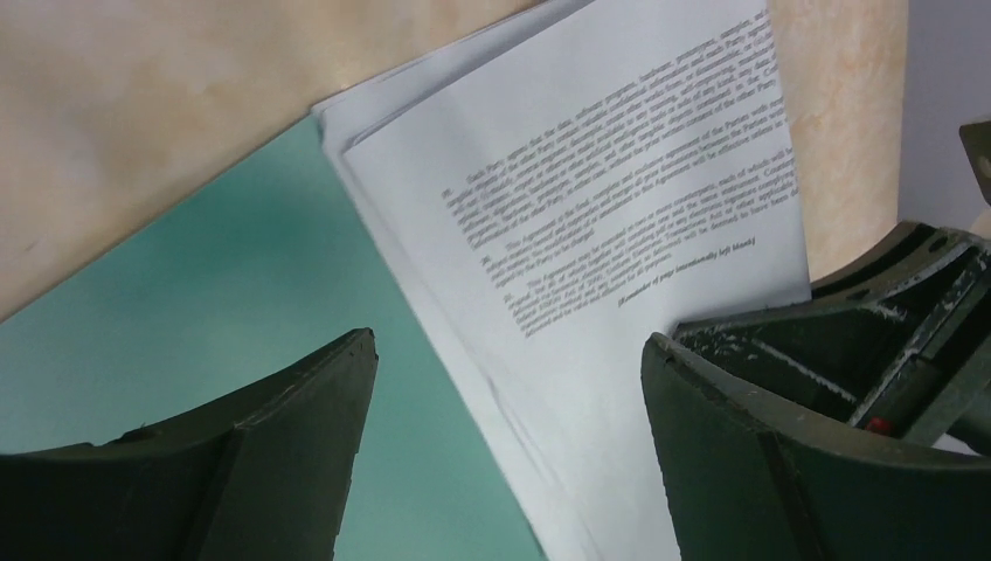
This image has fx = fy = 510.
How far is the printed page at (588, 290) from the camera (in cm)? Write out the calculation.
Physical span ≈ 18.0 cm
Endpoints: (441, 357), (798, 197)
Span in pixels = √((798 - 441)² + (357 - 197)²) = 391 px
Depth = focal length × physical span / span in pixels = 510 × 18.0 / 391 = 23.5 cm
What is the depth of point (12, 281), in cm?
14.6
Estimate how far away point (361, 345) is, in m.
0.136
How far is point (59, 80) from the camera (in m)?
0.139
